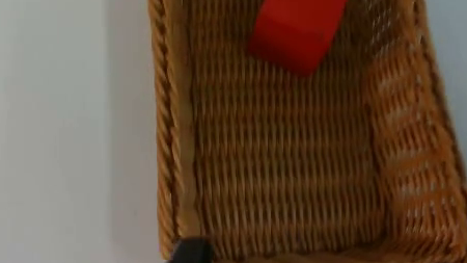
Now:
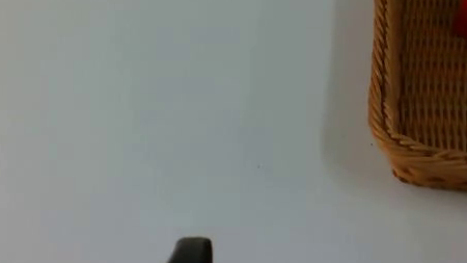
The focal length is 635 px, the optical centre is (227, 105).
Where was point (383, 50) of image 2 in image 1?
[169, 130]
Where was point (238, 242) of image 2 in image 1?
out of view
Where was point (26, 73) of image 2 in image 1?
out of view
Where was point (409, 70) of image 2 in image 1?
[201, 114]
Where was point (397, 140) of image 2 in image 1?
out of view
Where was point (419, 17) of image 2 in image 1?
[208, 30]
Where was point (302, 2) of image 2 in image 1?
[58, 12]
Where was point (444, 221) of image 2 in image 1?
out of view
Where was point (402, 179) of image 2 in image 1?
out of view
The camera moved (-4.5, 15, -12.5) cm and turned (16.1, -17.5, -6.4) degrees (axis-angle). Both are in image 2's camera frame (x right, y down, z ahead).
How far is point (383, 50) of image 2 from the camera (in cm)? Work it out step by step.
Same point in image 1: (169, 130)
Lens distortion: small
With the camera's turn undone = (169, 130) rotated by (-16.1, 17.5, 6.4) degrees = (355, 323)
Disparity in y = 323 - 50 = 273 px
Pixels from centre = 323 - 105 = 218 px
Depth = (focal length * move down - pixels from centre * move ahead) / disparity = (635 * 15 - 218 * (-12.5)) / 273 = (9525 - (-2725)) / 273 = 12250 / 273 = 44.9 cm
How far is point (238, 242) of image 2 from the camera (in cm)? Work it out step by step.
Same point in image 1: out of view, so can't triangulate
Estimated depth ~ 42.4 cm
